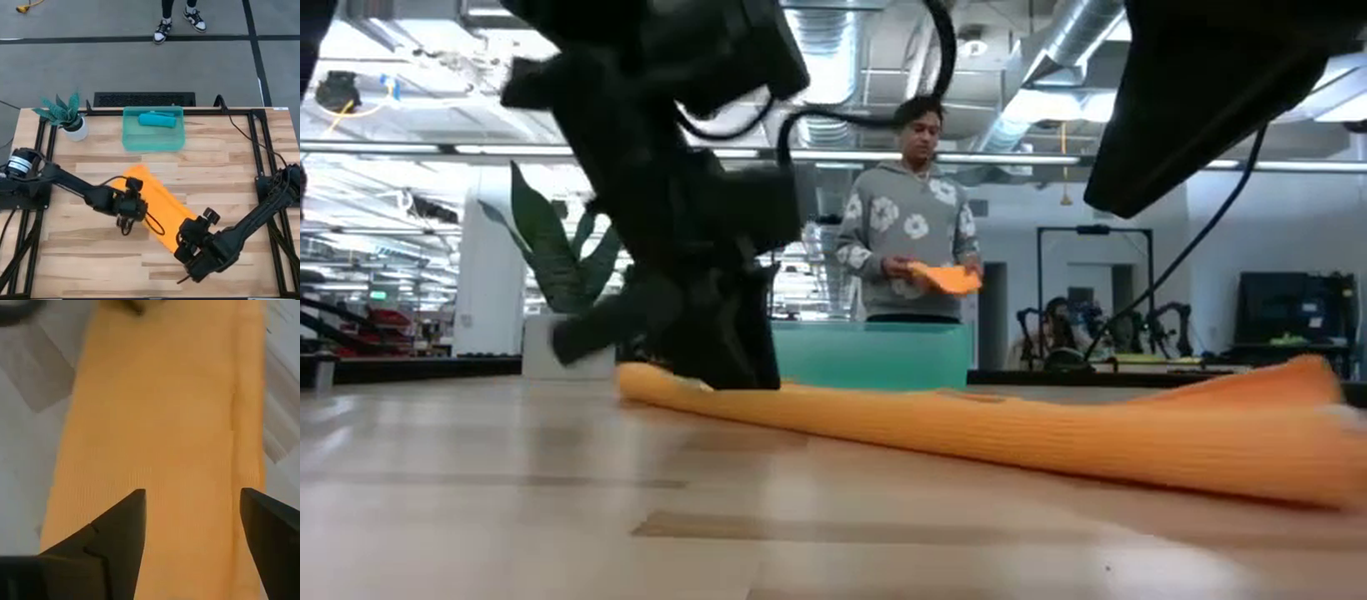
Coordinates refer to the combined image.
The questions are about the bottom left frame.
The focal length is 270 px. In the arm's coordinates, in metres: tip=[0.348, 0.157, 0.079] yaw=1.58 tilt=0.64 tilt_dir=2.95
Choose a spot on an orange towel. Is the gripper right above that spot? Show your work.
Orange towel: pixel (159, 442)
Going straight down, the gripper lands at: (163, 509)
Error right in the image ≈ -0.003 m
Error up in the image ≈ 0.052 m
Image right, in the arm's axes = (cos(yaw), sin(yaw)) = (cos(1.58), sin(1.58)) = (-0.009, 1.000)
Image up, in the arm's axes = (-sin(yaw), cos(yaw)) = (-1.000, -0.009)
Move = error right · image right + error up · image up = -0.003 · (-0.009, 1.000) + 0.052 · (-1.000, -0.009) = (-0.052, -0.003) m
New position = tip + move = (0.348, 0.157) + (-0.052, -0.003) = (0.296, 0.154) m
Length of the move = √((-0.052)² + (-0.003)²) = 0.052 m
Lined up (within 0.02 m)? 0.052 ≥ 0.02, so no
